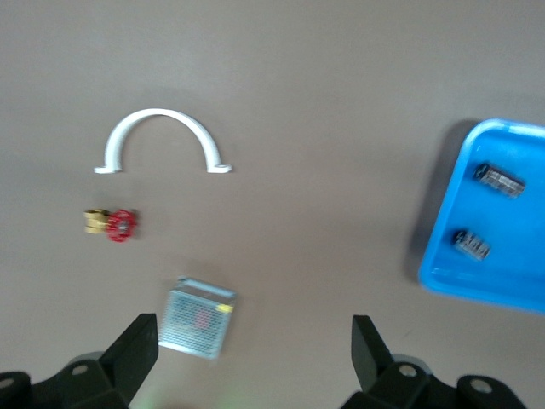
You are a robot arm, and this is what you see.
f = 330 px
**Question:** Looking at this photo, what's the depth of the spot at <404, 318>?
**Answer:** Depth: 55.7 centimeters.

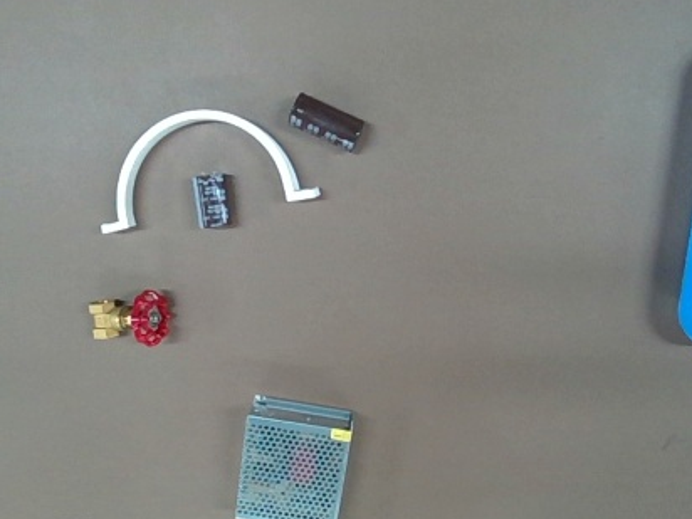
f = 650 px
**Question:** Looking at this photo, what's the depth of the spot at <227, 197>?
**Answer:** Depth: 59.0 centimeters.

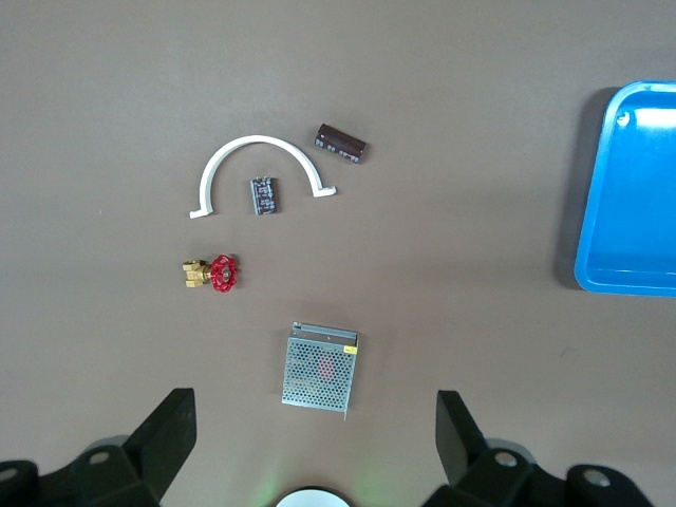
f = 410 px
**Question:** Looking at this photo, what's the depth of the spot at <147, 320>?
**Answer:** Depth: 62.5 centimeters.

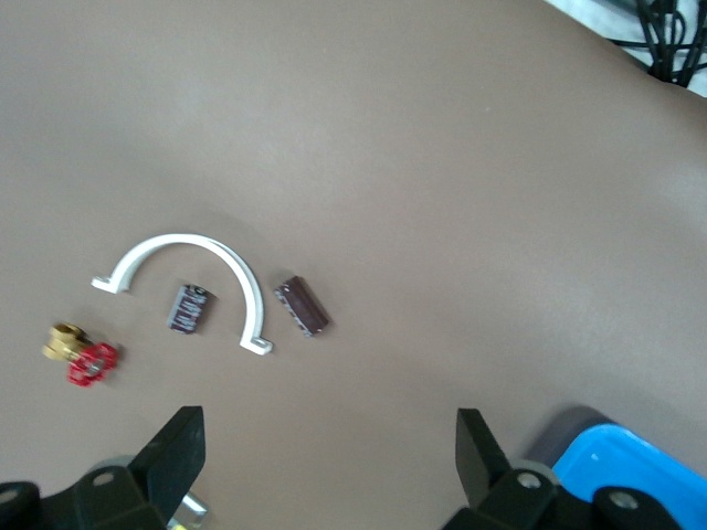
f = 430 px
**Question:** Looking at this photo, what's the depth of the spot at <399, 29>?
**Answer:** Depth: 43.0 centimeters.

